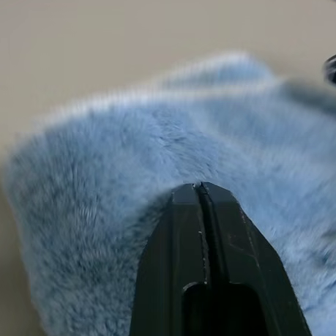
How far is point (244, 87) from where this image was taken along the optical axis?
143 mm

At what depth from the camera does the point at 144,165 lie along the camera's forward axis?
0.096 metres

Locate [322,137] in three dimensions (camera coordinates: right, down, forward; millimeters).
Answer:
(72, -14, 132)

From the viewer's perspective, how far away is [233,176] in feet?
0.347

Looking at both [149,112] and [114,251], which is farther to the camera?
[149,112]

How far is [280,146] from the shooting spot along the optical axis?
121 mm

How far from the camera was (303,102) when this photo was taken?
0.146 m

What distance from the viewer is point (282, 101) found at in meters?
0.143

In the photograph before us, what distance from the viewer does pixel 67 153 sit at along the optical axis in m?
0.088

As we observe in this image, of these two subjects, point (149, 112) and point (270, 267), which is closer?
point (270, 267)

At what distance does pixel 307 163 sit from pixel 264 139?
2.0cm

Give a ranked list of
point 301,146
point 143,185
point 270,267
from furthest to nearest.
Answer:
point 301,146 > point 143,185 > point 270,267

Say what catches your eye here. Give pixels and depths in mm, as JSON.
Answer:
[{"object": "fuzzy cloth", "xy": [121, 180], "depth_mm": 89}]

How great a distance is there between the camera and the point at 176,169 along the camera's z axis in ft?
0.330

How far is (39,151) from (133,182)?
0.097 ft

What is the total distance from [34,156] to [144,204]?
0.119 feet

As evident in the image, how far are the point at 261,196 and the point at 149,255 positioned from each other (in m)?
0.055

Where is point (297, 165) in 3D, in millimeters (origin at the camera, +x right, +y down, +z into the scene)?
(53, -1, 116)
